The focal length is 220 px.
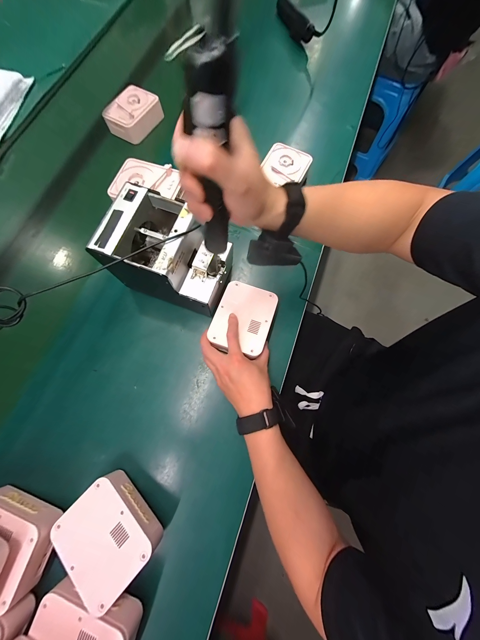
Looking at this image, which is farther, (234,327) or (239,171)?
(234,327)

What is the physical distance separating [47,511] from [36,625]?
11.7 cm

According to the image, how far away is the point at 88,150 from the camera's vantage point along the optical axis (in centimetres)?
68.5

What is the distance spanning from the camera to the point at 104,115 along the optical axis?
541mm

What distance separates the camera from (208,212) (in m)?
0.24

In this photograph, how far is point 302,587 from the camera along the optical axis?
0.881 feet

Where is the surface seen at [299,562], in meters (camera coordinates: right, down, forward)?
(0.073, 0.301, 0.273)

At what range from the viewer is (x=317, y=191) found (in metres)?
0.27

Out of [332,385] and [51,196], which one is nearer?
[332,385]

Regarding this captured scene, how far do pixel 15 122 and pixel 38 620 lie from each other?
1.00 m

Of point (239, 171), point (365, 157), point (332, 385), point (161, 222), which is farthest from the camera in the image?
point (365, 157)

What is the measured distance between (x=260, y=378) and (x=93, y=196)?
84.6 centimetres

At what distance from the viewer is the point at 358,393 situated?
0.45 m

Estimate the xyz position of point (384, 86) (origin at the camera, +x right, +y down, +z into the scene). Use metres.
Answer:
(0.690, -1.118, 1.051)

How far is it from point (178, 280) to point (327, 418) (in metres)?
0.39

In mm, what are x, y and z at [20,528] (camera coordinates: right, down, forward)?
(-300, 286, 300)

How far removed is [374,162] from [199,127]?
1.65m

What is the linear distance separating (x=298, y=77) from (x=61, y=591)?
1.36 m

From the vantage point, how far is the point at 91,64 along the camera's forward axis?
0.75m

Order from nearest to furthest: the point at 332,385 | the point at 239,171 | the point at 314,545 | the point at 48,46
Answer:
the point at 239,171
the point at 314,545
the point at 332,385
the point at 48,46

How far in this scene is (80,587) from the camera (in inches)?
11.24

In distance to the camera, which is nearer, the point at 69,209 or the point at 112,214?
the point at 112,214

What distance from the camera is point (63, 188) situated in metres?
0.69
